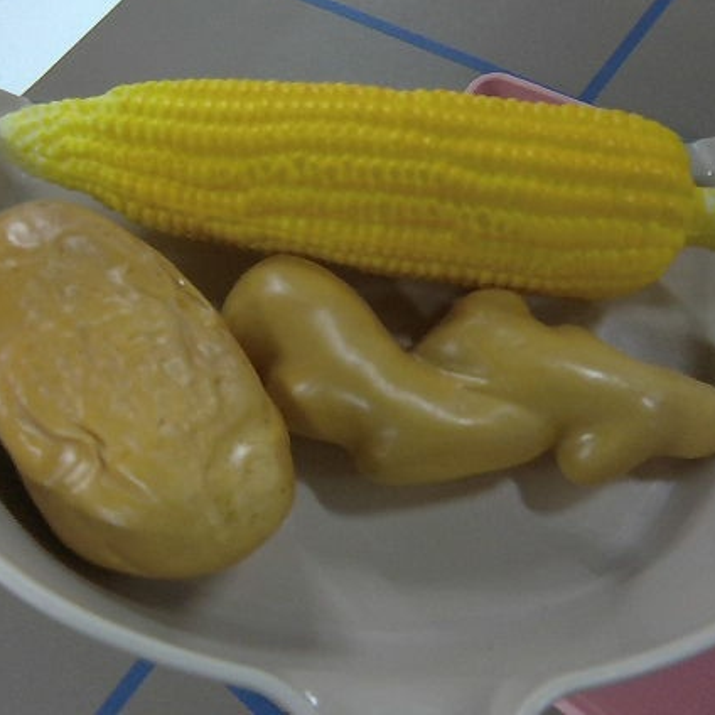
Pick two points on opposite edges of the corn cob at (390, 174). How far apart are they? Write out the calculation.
Physical span ≈ 4.1 cm
Edge pixels: (380, 272), (400, 91)
Apparent span = √((400 − 380)² + (272 − 91)²) = 182 px
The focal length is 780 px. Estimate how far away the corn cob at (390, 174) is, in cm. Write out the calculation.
Depth = focal length × physical span / apparent span = 780 × 4.1 / 182 = 17.6 cm
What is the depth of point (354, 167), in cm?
17.0
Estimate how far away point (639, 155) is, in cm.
17.7
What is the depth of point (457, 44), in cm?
56.2
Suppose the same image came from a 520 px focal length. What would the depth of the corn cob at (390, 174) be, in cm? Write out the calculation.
Depth = focal length × physical span / apparent span = 520 × 4.1 / 182 = 11.7 cm
